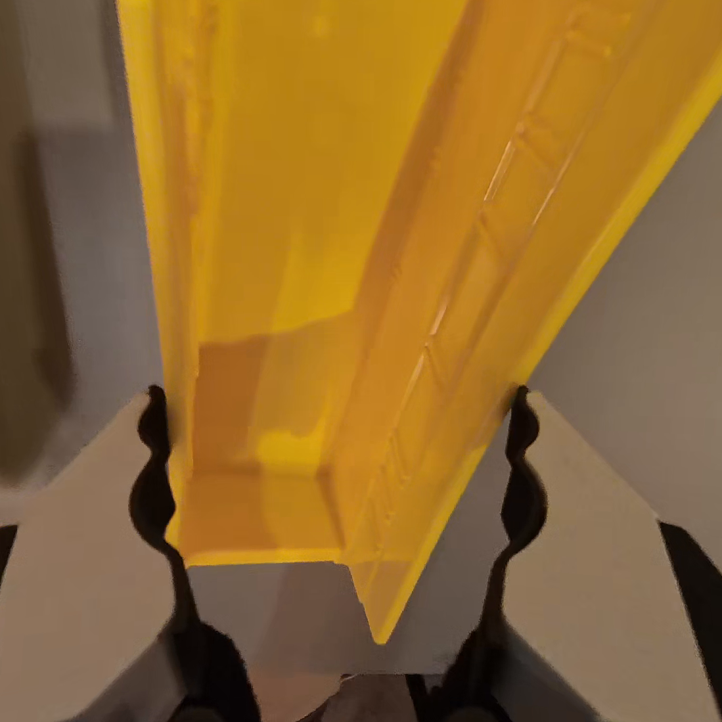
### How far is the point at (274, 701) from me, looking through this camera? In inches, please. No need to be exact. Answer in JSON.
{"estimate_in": 19}

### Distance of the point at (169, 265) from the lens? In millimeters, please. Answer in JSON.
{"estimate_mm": 123}

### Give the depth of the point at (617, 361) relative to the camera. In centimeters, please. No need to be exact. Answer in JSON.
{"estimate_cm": 30}

